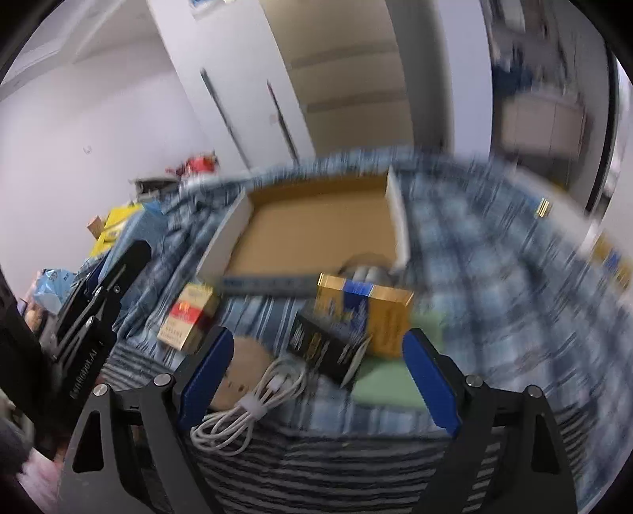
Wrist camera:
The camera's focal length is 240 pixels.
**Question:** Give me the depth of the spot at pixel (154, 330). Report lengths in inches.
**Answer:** 11.1 in

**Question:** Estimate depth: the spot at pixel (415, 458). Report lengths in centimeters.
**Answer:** 13.1 cm

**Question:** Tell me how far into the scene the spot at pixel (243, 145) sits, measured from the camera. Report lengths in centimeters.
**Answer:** 168.7 cm

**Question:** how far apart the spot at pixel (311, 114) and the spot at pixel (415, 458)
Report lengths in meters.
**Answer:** 1.261 m

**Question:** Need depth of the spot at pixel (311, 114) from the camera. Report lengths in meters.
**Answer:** 1.029 m

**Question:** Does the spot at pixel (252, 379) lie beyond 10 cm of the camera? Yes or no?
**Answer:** yes

